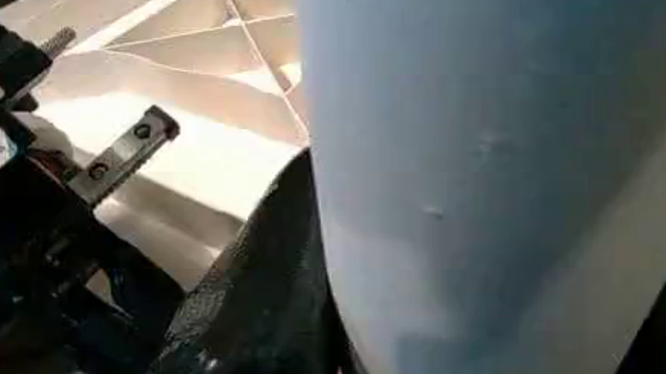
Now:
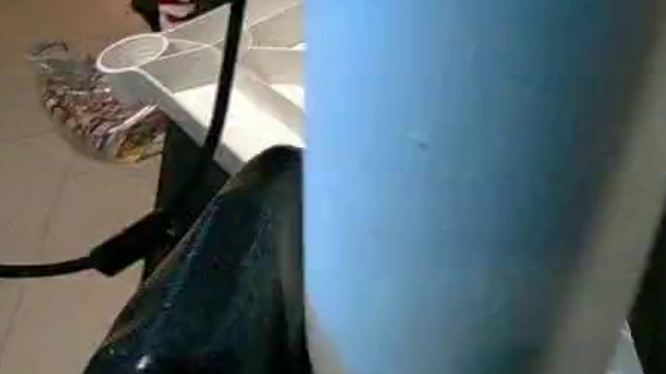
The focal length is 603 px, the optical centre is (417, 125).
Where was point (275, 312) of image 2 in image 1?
on the gripper
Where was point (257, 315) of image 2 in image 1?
on the gripper
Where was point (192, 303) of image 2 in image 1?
on the gripper
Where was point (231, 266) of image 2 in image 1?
on the gripper
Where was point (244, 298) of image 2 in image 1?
on the gripper
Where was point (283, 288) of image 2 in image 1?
on the gripper
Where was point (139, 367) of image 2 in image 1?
on the gripper
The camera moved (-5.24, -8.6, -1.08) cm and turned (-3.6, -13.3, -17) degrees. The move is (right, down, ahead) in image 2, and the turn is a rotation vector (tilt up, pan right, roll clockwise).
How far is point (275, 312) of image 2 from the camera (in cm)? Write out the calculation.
Same point in image 1: it moves with the camera, so can't triangulate
Depth by eye: about 7.1 cm
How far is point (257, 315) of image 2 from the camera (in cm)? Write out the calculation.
Same point in image 1: it moves with the camera, so can't triangulate
Depth by eye: about 6.6 cm
